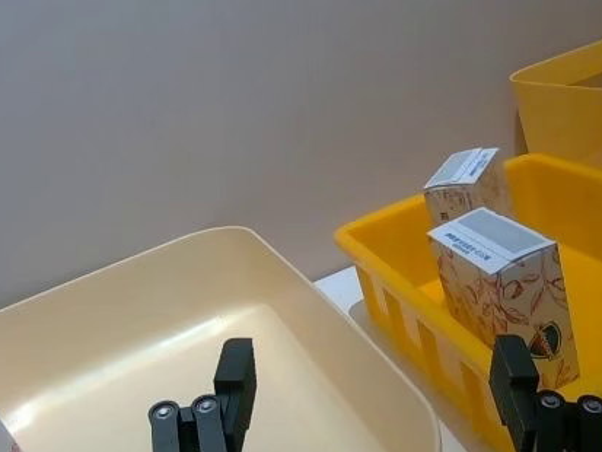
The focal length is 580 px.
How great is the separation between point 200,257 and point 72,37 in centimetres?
18.2

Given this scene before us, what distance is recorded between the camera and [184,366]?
44.4 centimetres

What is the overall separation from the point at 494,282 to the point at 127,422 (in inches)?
11.09

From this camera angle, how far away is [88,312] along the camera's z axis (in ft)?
1.490

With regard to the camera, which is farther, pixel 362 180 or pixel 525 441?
pixel 362 180

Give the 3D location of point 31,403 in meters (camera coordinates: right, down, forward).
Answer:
(-0.202, 0.134, 0.445)

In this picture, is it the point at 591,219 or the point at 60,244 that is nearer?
the point at 591,219

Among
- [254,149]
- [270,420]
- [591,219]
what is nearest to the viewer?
[270,420]

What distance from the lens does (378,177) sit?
50.8 centimetres

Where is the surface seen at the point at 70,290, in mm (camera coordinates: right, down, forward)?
(-173, 49, 448)

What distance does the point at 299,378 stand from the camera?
37.8cm

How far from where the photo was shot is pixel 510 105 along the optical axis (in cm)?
52.5

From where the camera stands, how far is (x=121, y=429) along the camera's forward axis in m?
0.395

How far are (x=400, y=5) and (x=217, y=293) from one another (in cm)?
28.0

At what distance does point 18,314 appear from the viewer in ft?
1.445

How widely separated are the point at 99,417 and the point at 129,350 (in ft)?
0.209

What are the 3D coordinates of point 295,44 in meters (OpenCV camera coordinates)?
(-0.004, -0.141, 0.453)

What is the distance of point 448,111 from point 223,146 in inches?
7.94

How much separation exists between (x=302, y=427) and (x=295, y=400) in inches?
1.03

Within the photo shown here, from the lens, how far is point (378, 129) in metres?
0.494

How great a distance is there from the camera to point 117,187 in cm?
44.9

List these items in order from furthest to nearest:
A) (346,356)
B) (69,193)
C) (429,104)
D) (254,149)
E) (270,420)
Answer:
(429,104)
(254,149)
(69,193)
(270,420)
(346,356)
